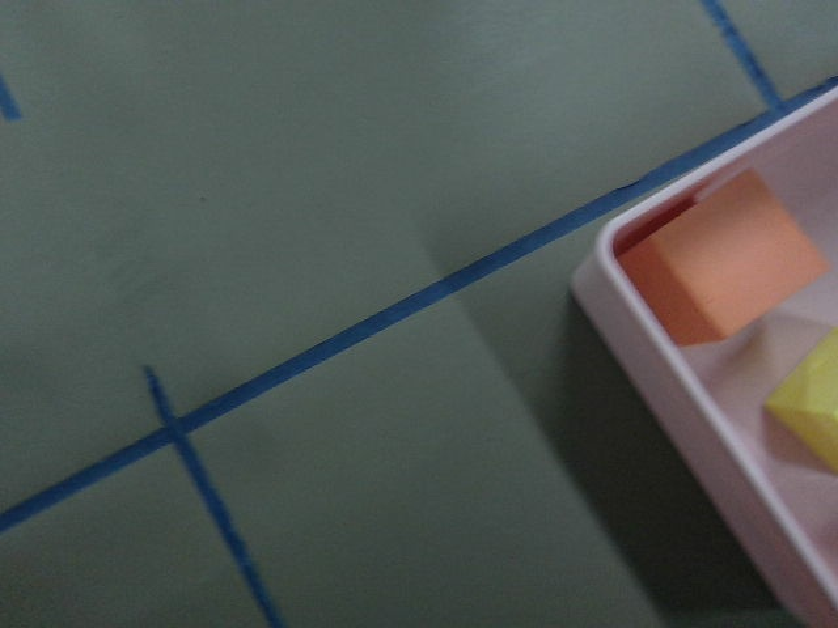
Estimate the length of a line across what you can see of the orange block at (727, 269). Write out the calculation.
Real span ≈ 5.9 cm
Opposite edges: (687, 210), (758, 315)
Span in pixels = sqrt((758 - 687)^2 + (315 - 210)^2) = 127 px
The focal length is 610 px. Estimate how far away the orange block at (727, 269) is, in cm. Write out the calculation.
Distance from the camera = focal length * real span / span in pixels = 610 * 5.9 / 127 = 28.3 cm
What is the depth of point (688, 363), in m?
0.34
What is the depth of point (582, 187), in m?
0.35
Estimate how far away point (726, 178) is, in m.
0.30
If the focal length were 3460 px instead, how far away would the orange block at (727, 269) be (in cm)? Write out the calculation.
Distance from the camera = focal length * real span / span in pixels = 3460 * 5.9 / 127 = 160.7 cm
